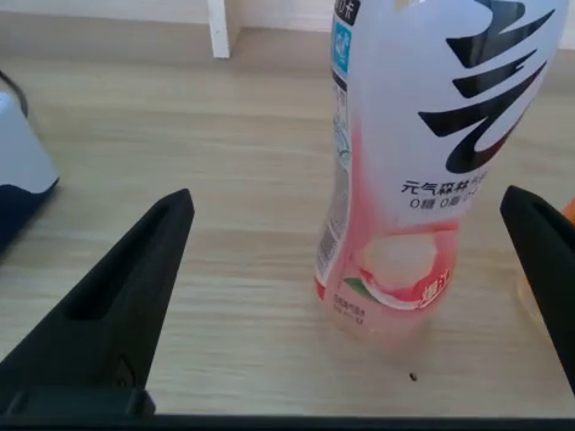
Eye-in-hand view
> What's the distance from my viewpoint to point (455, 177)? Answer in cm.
11.9 centimetres.
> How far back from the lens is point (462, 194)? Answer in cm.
12.7 centimetres.
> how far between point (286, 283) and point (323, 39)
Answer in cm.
35.4 centimetres.
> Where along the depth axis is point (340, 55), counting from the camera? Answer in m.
0.111 metres.
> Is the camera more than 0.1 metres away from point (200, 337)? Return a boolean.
True
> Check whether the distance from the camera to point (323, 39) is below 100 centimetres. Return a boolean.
True
